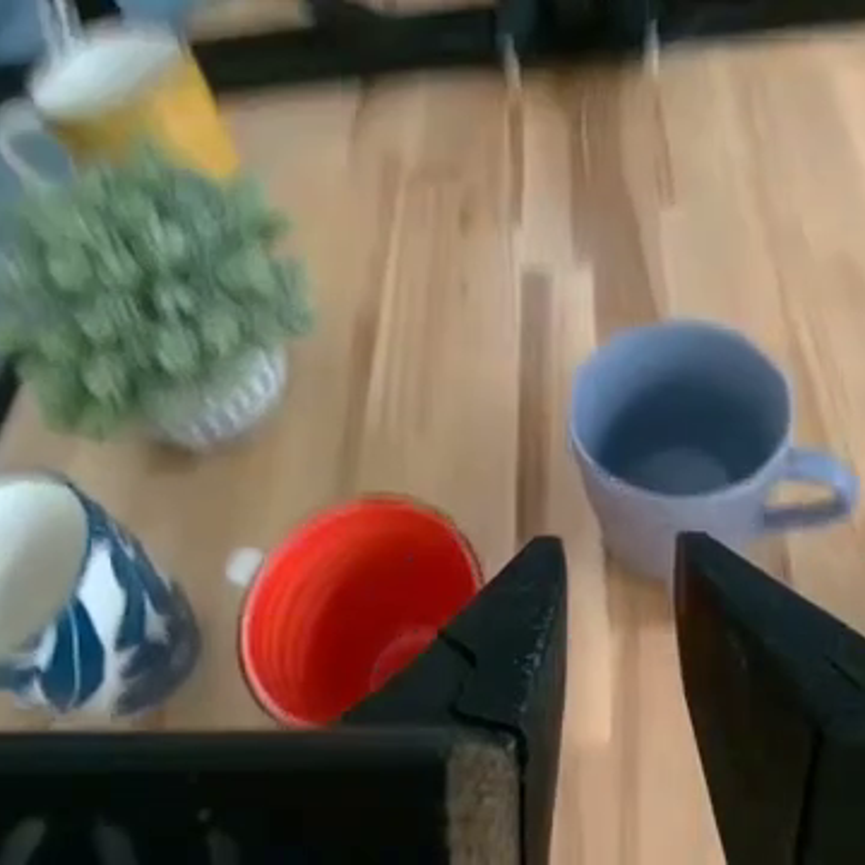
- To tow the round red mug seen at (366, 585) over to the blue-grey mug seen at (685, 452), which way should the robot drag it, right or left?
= right
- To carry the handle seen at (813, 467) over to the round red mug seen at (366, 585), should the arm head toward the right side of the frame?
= no
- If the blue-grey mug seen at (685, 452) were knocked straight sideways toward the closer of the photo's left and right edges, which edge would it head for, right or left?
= right
